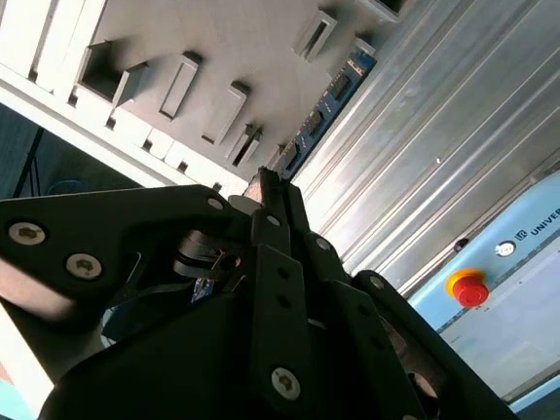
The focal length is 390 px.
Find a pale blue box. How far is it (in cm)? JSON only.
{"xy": [521, 298], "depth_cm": 38.8}
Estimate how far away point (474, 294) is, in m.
0.359
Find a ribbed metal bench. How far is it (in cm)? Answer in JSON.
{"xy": [443, 123], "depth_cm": 34.0}
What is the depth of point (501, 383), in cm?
45.1
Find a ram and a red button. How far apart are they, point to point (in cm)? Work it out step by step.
Ram: at (331, 97), depth ≈ 15.7 cm
Red button: at (467, 288), depth ≈ 35.7 cm
Gap across the image ≈ 20.4 cm
Depth gap = 35.7 − 15.7 = 20.0 cm
Distance = √(gap across the image² + depth gap²) = √(20.4² + 20.0²) = 28.6 cm
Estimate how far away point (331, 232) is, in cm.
40.5
